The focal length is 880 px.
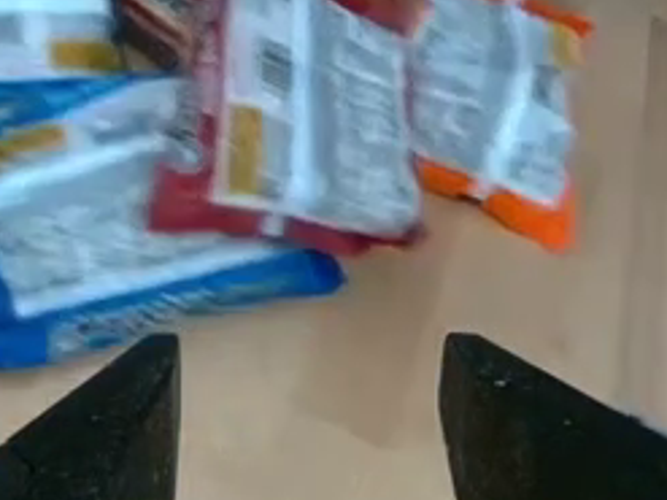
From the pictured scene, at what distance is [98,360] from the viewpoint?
339 millimetres

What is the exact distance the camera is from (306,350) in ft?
1.233

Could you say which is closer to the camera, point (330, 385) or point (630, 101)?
point (330, 385)

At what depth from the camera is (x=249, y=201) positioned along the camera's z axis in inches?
13.26

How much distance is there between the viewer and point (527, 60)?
1.493 feet

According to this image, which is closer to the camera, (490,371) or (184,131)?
(490,371)

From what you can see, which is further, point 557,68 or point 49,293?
point 557,68

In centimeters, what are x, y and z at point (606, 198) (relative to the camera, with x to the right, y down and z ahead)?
(14.5, -2.8, 49.3)

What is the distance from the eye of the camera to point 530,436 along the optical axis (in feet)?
0.273

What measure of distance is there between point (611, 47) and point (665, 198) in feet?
0.367

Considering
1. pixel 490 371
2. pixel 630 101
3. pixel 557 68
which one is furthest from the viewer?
pixel 630 101

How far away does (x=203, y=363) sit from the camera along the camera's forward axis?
354 millimetres

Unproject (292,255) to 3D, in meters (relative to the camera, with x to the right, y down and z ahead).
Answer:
(-0.018, 0.002, 0.360)

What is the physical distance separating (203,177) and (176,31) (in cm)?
9.8

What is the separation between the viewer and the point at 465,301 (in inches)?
16.56

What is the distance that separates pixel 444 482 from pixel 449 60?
20.0 centimetres

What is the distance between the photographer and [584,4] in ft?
1.896

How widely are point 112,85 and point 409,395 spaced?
0.185 metres

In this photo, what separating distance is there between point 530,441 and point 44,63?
12.76 inches

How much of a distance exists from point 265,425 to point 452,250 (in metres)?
0.135

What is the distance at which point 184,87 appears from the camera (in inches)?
14.21

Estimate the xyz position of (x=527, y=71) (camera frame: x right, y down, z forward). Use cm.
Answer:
(9.6, -9.0, 44.9)

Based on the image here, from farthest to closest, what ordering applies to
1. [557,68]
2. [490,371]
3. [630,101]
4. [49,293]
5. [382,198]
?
1. [630,101]
2. [557,68]
3. [382,198]
4. [49,293]
5. [490,371]
